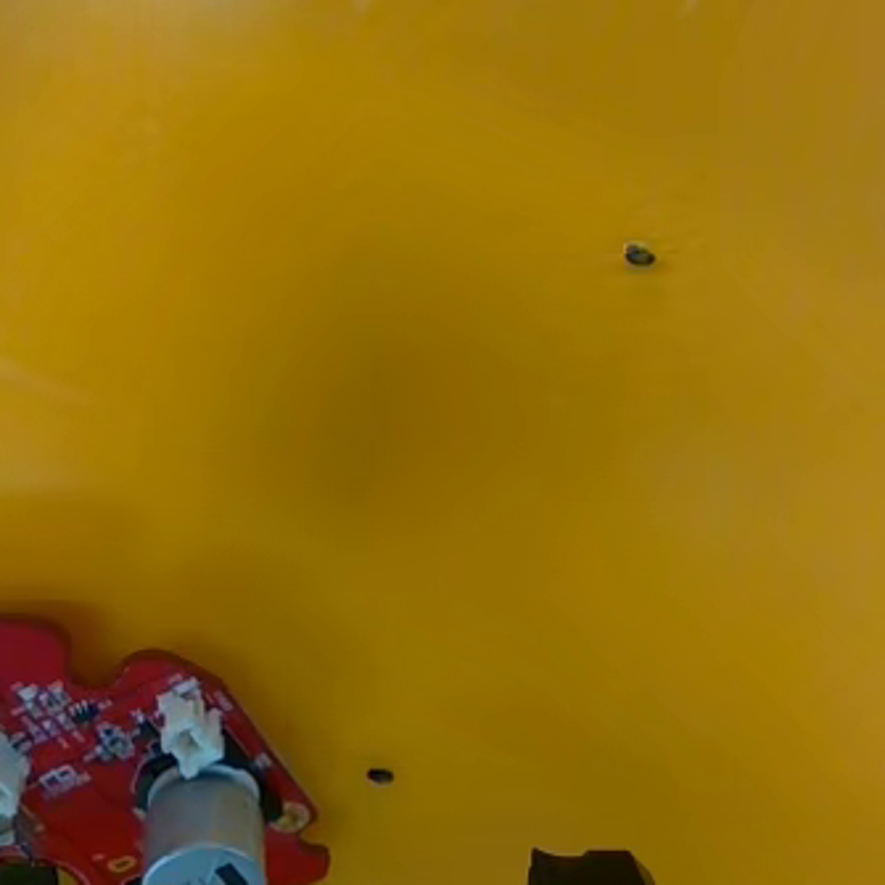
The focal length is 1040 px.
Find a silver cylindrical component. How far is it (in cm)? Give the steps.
Position in the image: (207, 849)
Opposite edges: (143, 848), (262, 848)
Span in pixels = 262 − 143 = 119 px
Real span ≈ 1.5 cm
Distance = focal length × real span ÷ span in pixels = 1040 × 1.5 ÷ 119 = 13.1 cm
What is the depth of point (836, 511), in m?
0.146
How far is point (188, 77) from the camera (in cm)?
12.5
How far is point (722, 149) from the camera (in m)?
0.129
